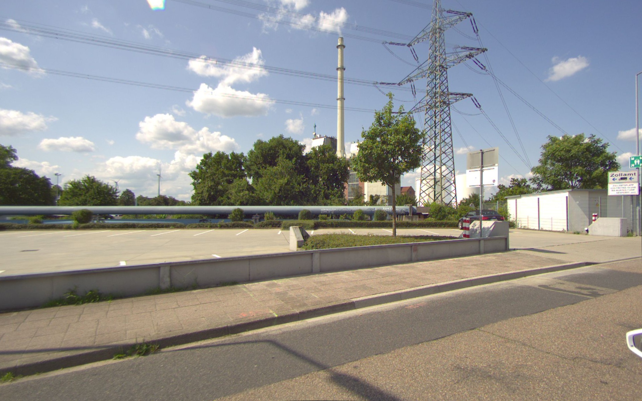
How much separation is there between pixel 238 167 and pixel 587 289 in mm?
74840

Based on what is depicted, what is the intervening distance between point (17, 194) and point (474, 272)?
3385 inches

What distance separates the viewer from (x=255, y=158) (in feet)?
217

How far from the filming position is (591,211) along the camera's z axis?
1877cm

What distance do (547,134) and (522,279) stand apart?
42.9m

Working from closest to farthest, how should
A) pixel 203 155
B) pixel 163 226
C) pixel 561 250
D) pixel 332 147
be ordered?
pixel 561 250
pixel 163 226
pixel 332 147
pixel 203 155

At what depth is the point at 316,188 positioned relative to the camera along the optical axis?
65926 millimetres

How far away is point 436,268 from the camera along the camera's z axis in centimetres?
756

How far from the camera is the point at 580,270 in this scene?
809 centimetres

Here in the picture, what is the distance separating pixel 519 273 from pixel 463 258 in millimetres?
1385

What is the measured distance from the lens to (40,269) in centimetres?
782

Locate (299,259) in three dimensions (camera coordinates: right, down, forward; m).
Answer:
(-0.52, 1.17, 7.06)

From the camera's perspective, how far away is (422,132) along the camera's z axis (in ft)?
34.9

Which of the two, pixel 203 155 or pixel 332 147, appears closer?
pixel 332 147

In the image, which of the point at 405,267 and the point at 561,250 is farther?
the point at 561,250

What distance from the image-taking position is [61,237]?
1715 cm

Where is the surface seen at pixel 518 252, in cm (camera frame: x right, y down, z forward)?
(595, 147, 1007)

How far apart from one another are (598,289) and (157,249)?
12847 mm

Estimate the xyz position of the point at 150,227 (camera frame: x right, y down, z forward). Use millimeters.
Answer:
(-12833, 1726, 24402)

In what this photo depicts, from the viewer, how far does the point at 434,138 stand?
69.1 meters

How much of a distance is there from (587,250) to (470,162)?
194 inches

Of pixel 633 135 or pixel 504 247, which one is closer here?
pixel 504 247

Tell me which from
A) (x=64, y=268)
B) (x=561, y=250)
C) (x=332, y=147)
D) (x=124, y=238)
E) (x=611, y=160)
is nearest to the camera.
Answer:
(x=64, y=268)
